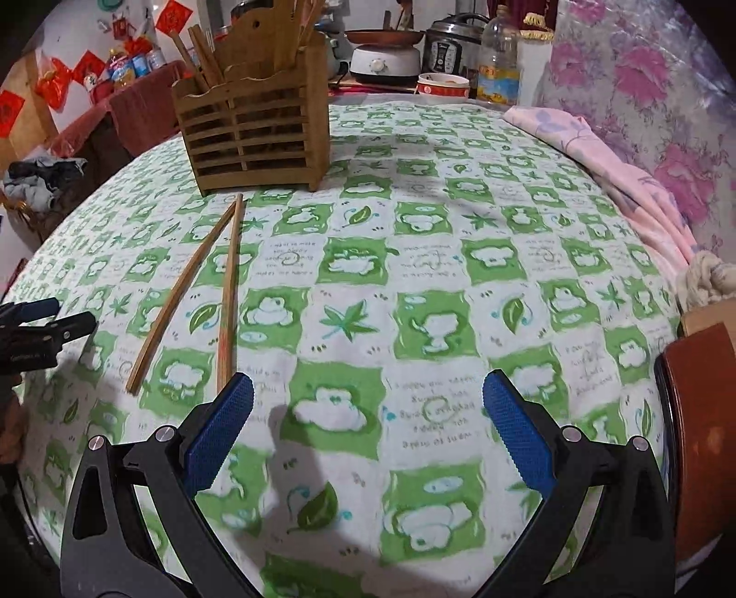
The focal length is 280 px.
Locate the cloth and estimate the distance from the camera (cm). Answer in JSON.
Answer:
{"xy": [414, 275], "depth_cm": 17.1}

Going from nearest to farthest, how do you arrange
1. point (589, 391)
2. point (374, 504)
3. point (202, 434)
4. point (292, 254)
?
point (202, 434) < point (374, 504) < point (589, 391) < point (292, 254)

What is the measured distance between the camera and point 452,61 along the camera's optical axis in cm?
58.8

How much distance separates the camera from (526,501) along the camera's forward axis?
0.085 meters

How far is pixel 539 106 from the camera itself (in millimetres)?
465

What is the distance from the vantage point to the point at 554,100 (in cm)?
40.8

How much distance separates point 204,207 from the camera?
0.246 m

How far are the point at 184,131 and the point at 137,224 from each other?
0.399ft

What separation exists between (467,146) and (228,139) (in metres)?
0.288

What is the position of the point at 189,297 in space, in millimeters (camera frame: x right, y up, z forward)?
(-124, -2, 168)

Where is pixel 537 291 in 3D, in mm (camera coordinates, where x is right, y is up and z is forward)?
(108, 2, 160)

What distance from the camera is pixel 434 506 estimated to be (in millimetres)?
90

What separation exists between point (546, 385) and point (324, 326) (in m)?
0.123

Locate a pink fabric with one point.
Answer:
[617, 169]

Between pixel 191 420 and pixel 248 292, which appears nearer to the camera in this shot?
pixel 191 420

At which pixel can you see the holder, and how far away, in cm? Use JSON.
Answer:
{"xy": [253, 123], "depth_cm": 20.5}

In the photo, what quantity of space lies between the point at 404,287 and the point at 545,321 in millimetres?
89

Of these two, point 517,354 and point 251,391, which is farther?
point 517,354

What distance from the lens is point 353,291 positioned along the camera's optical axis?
165 millimetres

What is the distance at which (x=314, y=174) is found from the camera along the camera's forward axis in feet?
0.792

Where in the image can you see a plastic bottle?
(498, 60)

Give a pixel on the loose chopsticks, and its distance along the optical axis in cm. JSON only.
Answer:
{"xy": [228, 288], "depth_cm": 16.8}
